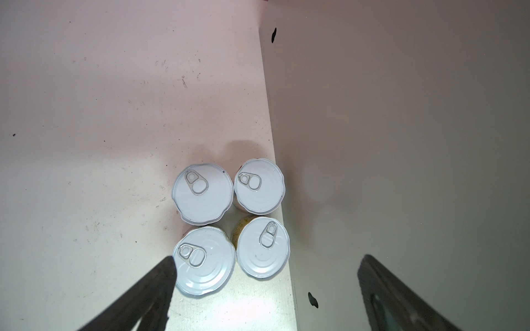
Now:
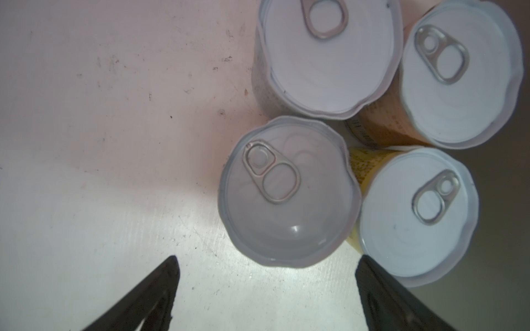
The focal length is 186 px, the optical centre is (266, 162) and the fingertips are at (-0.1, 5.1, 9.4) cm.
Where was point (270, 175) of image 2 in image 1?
[191, 255]
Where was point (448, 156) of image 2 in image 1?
[267, 217]
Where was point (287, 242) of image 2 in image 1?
[207, 283]
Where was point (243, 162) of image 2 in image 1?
[178, 255]
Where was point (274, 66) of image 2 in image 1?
[182, 212]
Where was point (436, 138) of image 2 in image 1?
[260, 211]
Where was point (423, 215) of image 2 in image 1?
[266, 244]
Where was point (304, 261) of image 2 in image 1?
[217, 288]
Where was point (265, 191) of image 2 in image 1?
[190, 263]
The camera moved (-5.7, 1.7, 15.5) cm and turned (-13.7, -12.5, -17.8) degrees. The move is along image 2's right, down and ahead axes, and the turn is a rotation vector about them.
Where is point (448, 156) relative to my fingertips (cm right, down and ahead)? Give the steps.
Match in image 1: (267, 217)
Lens distortion: small
Without the rotation = (267, 217) rotated by (13.7, 12.5, 17.8) degrees = (297, 176)
Disparity in x = 297 - 448 = -151 px
Pixels from centre = 297 - 266 = 31 px
Depth = (focal length * move right - pixels from centre * move ahead) / disparity = (186 * (-5.7) - 31 * 15.5) / (-151) = (-1060.2 - 480.5) / (-151) = -1540.7 / (-151) = 10.2 cm
Right of the camera = (x - centre x) * depth / focal length = (448 - 266) * 10.2 / 186 = 10.0 cm
Down from the camera = (y - centre y) * depth / focal length = (156 - 162) * 10.2 / 186 = -0.3 cm
Offset = (right, down, depth) - fingertips = (10.0, -0.3, 10.2) - (-0.1, 5.1, 9.4) = (10.1, -5.4, 0.8) cm
Between the fingers? no
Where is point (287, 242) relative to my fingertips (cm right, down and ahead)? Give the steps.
Match in image 1: (207, 283)
Lens distortion: small
Without the rotation = (207, 283) rotated by (13.7, 12.5, 17.8) degrees = (230, 209)
Disparity in x = 230 - 287 = -57 px
Pixels from centre = 230 - 266 = -36 px
Depth = (focal length * move right - pixels from centre * move ahead) / disparity = (186 * (-5.7) - (-36) * 15.5) / (-57) = (-1060.2 - (-558)) / (-57) = -502.2 / (-57) = 8.8 cm
Right of the camera: about 1.0 cm
Down from the camera: about 3.6 cm
Offset = (right, down, depth) - fingertips = (1.0, 3.6, 8.8) - (-0.1, 5.1, 9.4) = (1.1, -1.5, -0.6) cm
Between the fingers? maybe
